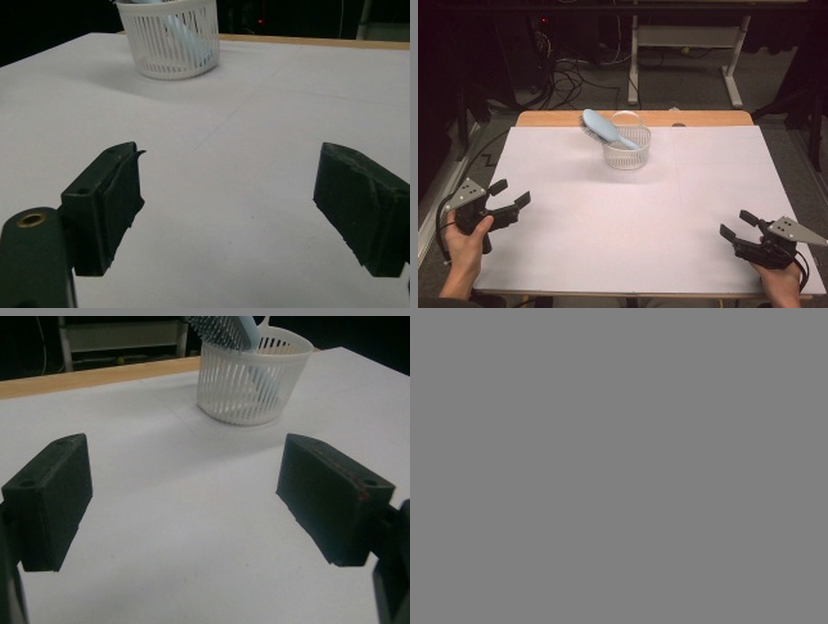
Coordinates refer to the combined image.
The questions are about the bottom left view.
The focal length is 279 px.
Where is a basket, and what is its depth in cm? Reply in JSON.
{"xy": [254, 376], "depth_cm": 31.3}
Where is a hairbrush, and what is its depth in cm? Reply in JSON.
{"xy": [227, 330], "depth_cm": 27.6}
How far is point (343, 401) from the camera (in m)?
0.456
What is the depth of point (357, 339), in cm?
81.8
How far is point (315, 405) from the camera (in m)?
0.435
